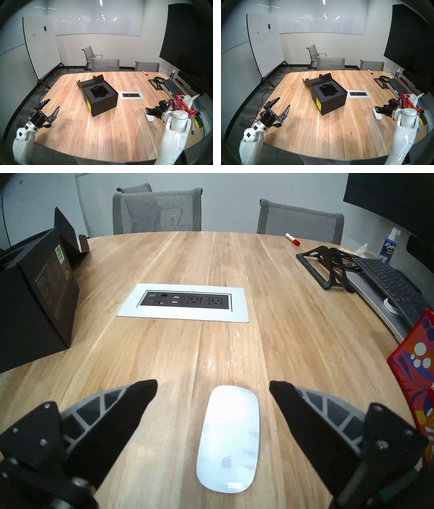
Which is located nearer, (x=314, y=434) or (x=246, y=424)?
(x=314, y=434)

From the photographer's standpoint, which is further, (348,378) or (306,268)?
(306,268)

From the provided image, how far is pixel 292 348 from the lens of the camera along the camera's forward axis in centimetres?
27.4

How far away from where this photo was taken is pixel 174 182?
1.773m

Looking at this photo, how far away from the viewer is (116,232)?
780mm

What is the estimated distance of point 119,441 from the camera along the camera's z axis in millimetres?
72

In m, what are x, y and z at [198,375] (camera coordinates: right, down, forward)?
(-0.024, 0.046, 0.234)

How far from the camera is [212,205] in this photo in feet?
6.468

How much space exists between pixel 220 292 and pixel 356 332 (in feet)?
0.945

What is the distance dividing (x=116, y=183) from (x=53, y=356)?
2717 millimetres

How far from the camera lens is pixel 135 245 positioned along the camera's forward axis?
0.589 meters

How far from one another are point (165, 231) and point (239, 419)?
907mm

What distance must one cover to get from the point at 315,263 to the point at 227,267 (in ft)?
1.004

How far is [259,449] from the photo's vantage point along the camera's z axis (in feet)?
0.575

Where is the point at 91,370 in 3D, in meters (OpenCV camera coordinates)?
(-0.178, 0.043, 0.228)

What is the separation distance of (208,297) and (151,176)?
2452mm

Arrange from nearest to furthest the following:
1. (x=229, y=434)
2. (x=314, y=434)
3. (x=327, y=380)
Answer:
(x=314, y=434)
(x=229, y=434)
(x=327, y=380)

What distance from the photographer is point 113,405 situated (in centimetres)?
7.1

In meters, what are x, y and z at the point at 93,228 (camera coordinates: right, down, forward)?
(-1.809, -1.648, 2.132)

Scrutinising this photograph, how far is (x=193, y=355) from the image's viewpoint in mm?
257

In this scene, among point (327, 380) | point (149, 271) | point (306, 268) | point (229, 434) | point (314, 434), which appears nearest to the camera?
point (314, 434)

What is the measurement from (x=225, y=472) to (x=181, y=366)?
5.46 inches

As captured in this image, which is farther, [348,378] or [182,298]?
[182,298]
